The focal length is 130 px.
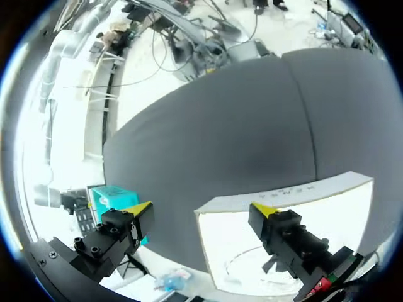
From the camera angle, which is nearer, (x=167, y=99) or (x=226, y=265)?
(x=226, y=265)

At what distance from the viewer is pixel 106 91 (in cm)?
265.2

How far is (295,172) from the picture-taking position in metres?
0.243

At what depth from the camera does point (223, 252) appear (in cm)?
32.0

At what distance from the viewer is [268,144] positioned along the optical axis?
277 mm

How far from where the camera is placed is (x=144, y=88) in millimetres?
1812

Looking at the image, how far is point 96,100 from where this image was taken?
7.306 ft

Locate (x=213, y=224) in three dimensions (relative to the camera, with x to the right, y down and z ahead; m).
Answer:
(0.031, 0.184, 0.312)

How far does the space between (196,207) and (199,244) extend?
145 mm

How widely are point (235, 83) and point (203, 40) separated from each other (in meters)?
0.924

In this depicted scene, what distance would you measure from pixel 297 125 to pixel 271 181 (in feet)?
0.471

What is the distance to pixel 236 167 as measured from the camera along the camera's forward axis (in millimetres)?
319

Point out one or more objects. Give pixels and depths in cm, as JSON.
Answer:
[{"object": "white box", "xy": [290, 196], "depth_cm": 19.8}, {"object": "teal shoebox", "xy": [110, 198], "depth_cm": 44.6}]

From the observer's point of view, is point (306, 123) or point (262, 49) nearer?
point (306, 123)

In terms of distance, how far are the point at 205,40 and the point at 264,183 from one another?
1.173 m

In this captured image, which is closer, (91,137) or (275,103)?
(275,103)

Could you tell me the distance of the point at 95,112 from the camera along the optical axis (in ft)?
7.920

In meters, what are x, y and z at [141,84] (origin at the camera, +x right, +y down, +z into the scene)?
(-1.029, -1.207, 1.886)
